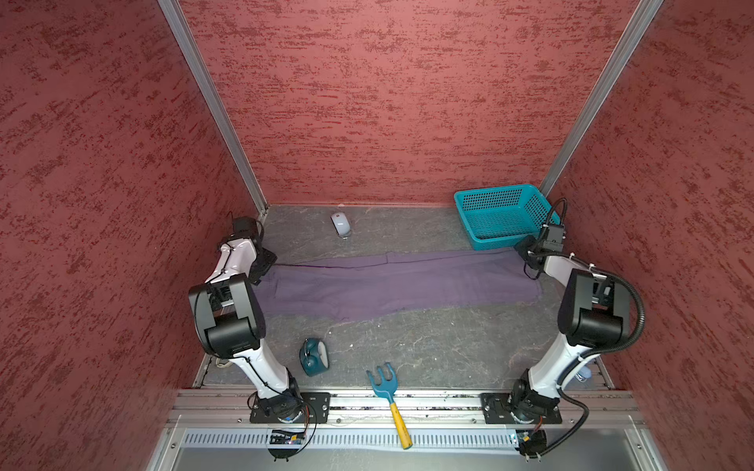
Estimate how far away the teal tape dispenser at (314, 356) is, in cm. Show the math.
Physical span ≈ 9.9 cm
Edges: (314, 337), (314, 375)
Span in the image = 375 - 337 = 38 px
Focal length ≈ 280 px
Distance = focal length × physical span / span in the image = 280 × 9.9 / 38 = 72.9 cm
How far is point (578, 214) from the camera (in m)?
1.000
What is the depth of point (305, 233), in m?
1.144
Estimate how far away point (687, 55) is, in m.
0.644
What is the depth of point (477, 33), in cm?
76.7
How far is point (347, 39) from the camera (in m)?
0.772
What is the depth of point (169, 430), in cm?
72.5
